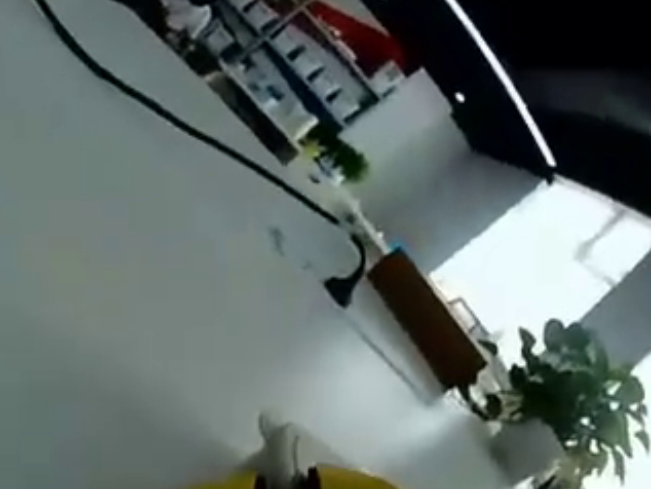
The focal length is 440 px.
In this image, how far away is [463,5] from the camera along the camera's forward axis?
372.5cm

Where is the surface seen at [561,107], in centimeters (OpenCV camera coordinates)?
(243.2, -143.4, 385.1)

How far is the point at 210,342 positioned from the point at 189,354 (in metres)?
0.022

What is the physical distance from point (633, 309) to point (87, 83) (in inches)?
129.50

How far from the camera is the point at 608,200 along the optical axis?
363.4 cm

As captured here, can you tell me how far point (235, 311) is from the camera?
24.3 centimetres

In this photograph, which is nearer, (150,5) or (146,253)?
(146,253)

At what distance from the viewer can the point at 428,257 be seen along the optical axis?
496.1 centimetres

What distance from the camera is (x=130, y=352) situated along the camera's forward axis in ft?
0.459

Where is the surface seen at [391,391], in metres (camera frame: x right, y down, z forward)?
(0.067, 0.145, 0.414)

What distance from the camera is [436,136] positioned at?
5.668 m

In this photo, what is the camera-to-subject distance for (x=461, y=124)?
5.649 meters

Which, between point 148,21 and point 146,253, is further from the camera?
point 148,21

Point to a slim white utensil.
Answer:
(278, 440)

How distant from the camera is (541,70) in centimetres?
375.1

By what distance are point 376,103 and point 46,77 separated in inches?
217.12

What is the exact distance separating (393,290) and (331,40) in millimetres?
4911
